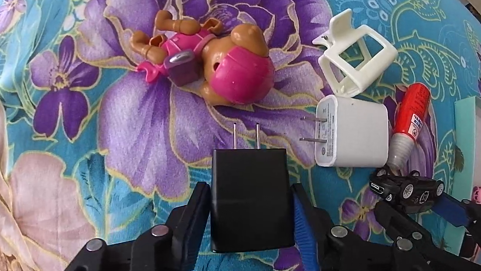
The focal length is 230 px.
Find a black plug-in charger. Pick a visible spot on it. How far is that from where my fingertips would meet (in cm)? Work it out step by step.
Where the fingertips would meet: at (246, 187), depth: about 13.1 cm
Black plug-in charger: at (252, 215), depth: about 10.1 cm
Ahead = object depth - fingertip depth = 10.1 - 13.1 = -3.0 cm
Right of the fingertips: about 0.3 cm
Down from the fingertips: about 0.6 cm
Total distance = sqrt(ahead^2 + right^2 + down^2) = sqrt((-3.0)^2 + 0.3^2 + 0.6^2) = 3.1 cm
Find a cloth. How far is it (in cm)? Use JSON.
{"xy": [69, 150], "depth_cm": 11.3}
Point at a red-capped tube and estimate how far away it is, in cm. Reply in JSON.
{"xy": [411, 115], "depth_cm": 13.8}
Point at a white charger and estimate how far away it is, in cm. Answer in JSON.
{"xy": [350, 127], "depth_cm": 11.8}
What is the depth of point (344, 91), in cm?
14.2
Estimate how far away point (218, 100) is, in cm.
12.2
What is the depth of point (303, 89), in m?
0.14
